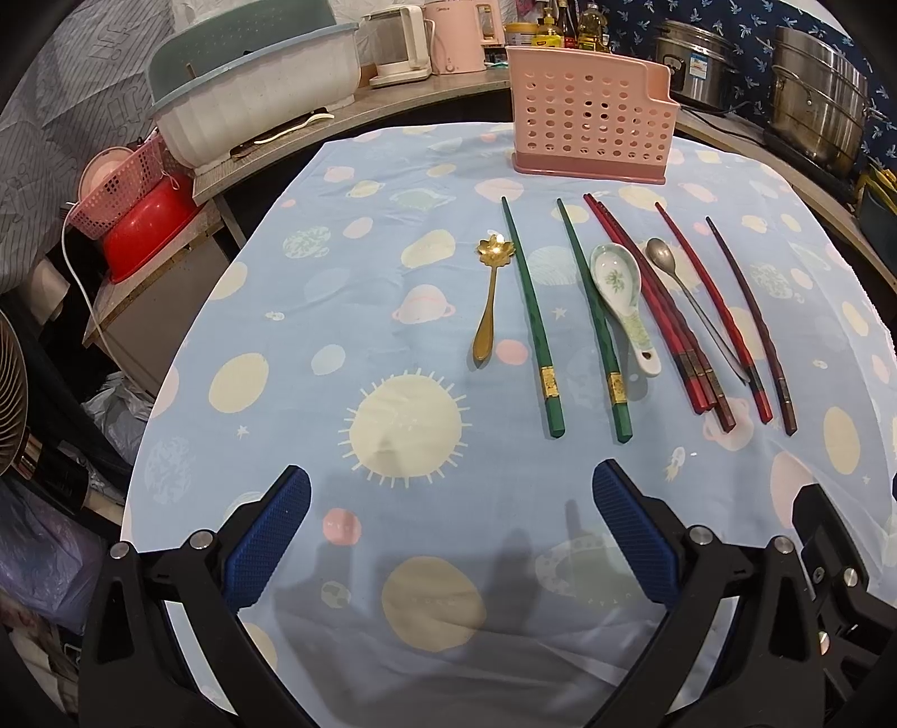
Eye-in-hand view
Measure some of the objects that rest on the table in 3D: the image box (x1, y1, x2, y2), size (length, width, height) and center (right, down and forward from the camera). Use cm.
white ceramic spoon: [590, 244, 661, 377], [11.2, 3.6, 2.0], [11.9, -3.6, 19.6] cm

